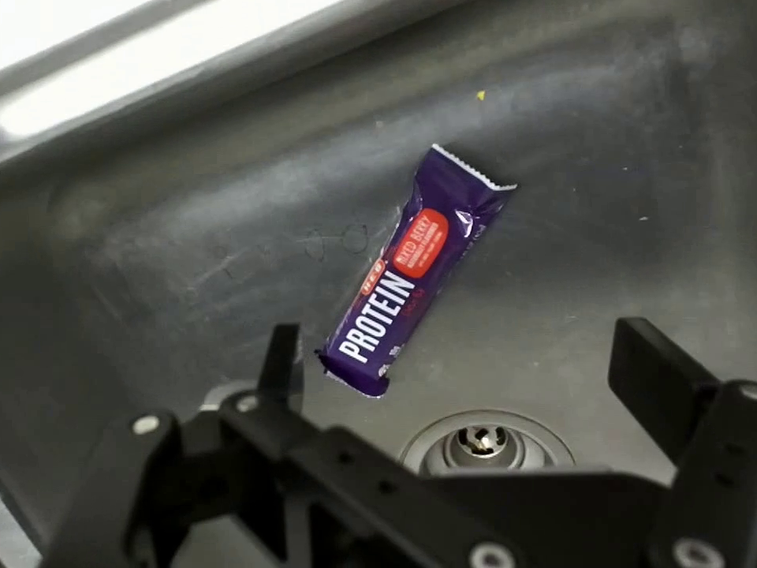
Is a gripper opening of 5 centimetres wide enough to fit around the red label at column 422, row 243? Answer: Yes
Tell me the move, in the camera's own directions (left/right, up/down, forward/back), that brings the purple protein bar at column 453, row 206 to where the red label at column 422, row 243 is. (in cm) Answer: 1.5 centimetres left, 1.8 centimetres down, 0.8 centimetres forward
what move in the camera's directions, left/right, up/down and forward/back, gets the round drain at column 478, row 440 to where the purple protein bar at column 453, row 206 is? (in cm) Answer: 2.9 centimetres left, 13.8 centimetres up, 7.5 centimetres back
